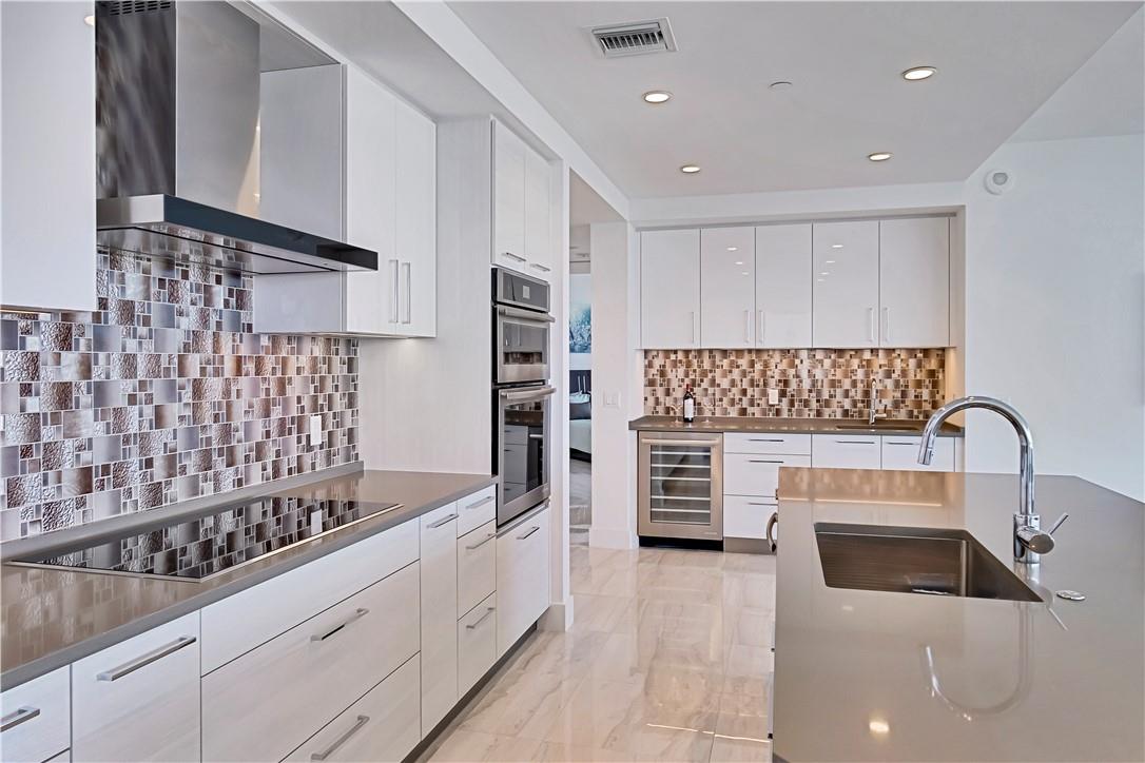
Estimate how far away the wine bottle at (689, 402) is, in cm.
596.6
